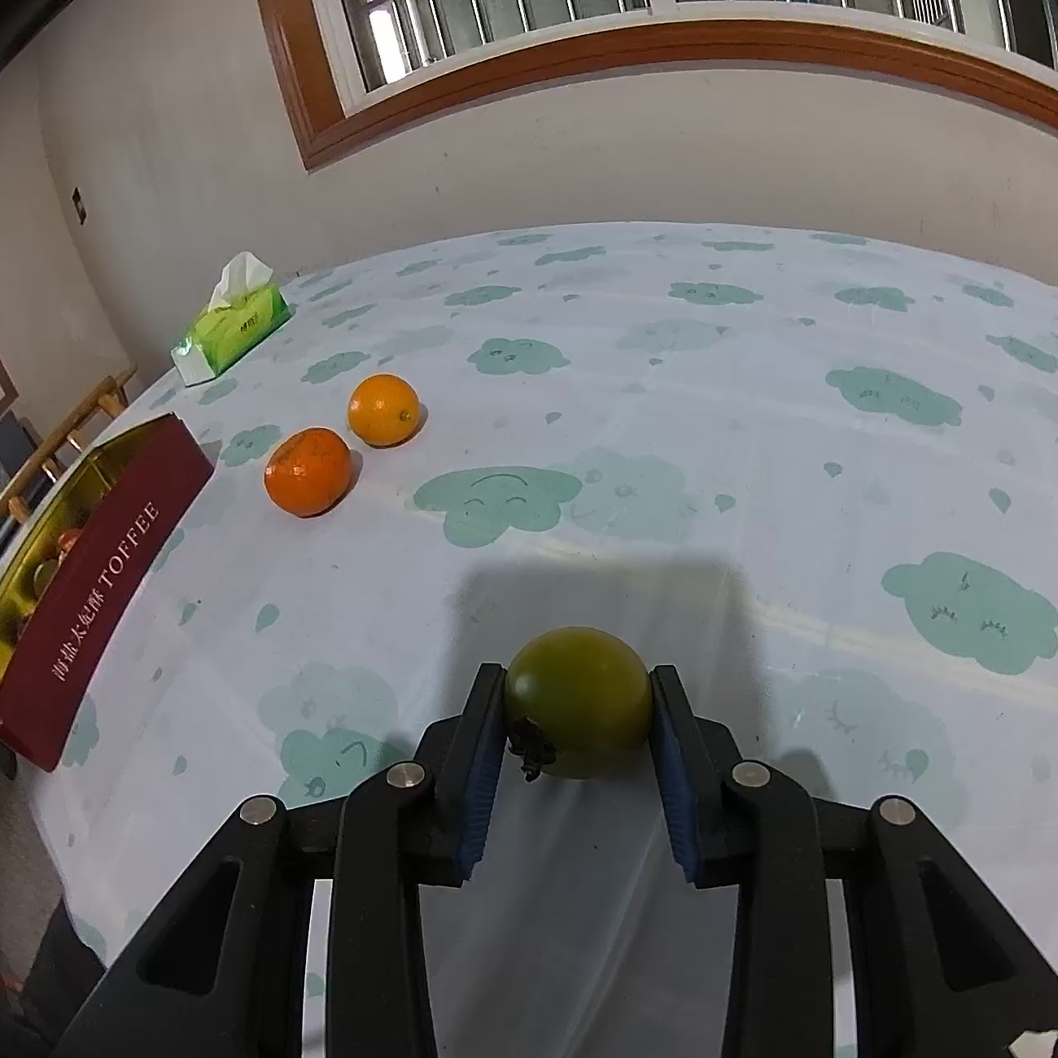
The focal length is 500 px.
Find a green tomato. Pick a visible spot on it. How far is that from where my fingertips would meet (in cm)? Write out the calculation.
Where the fingertips would meet: pixel (582, 691), depth ≈ 12.9 cm
Green tomato: pixel (579, 703), depth ≈ 10.0 cm
Forward = object depth - fingertip depth = 10.0 - 12.9 = -2.9 cm
Right of the fingertips ≈ -0.1 cm
Down from the fingertips ≈ -0.6 cm
Straight-line distance = √(forward² + right² + down²) = √((-2.9)² + (-0.1)² + (-0.6)²) = 3.0 cm
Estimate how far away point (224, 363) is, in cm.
41.9
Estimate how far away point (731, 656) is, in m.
0.13
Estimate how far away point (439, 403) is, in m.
0.25
